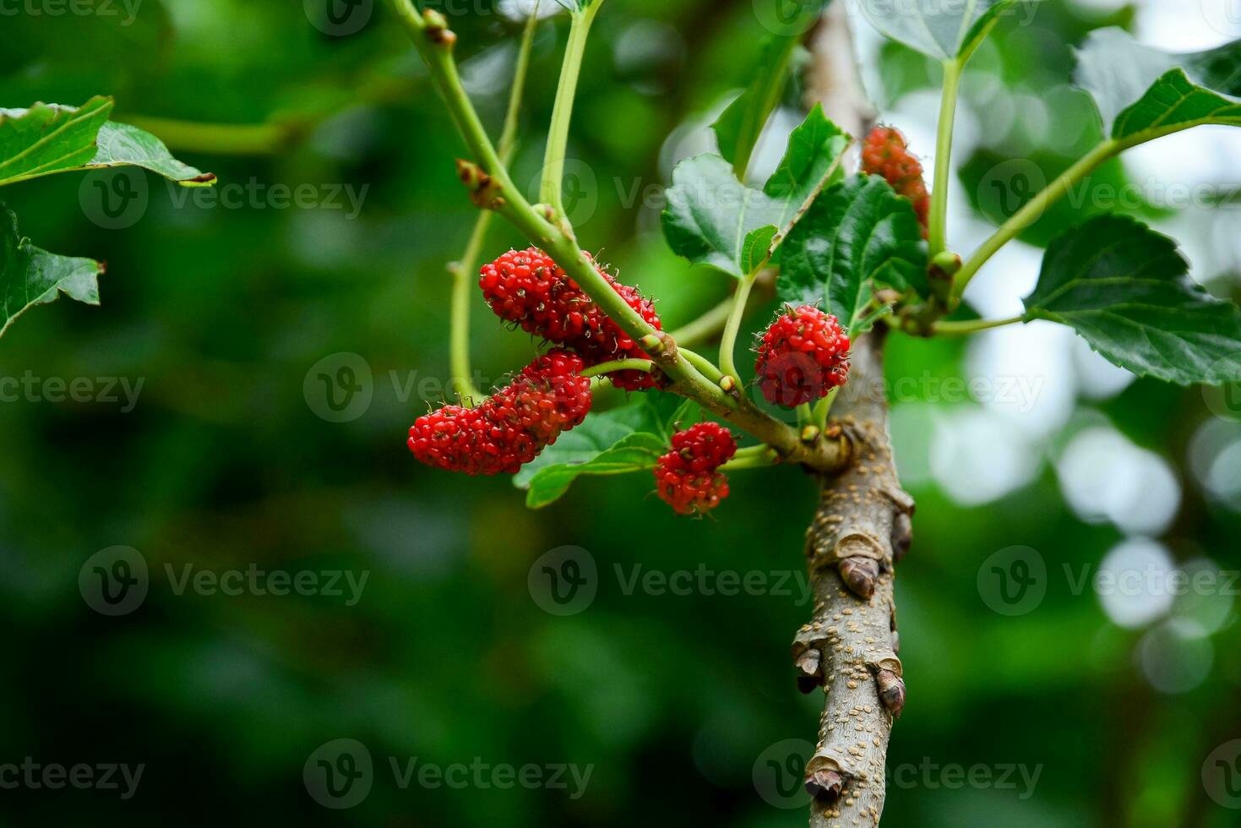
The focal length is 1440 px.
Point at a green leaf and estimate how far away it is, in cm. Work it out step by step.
Pixel: (605, 446)
Edges: (519, 487), (693, 404)
Span in the image = √((693 - 519)² + (487 - 404)²) = 193 px
True span ≈ 2.8 cm
Distance from the camera = focal length × true span / span in the image = 1440 × 2.8 / 193 = 20.9 cm
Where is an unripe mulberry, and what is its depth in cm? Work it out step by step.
Pixel: (566, 312)
Edges: (484, 264), (661, 375)
Span in the image = √((661 - 484)² + (375 - 264)²) = 209 px
True span ≈ 2.6 cm
Distance from the camera = focal length × true span / span in the image = 1440 × 2.6 / 209 = 17.9 cm
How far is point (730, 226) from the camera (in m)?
0.200
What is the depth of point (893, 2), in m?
0.232
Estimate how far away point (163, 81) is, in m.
0.327
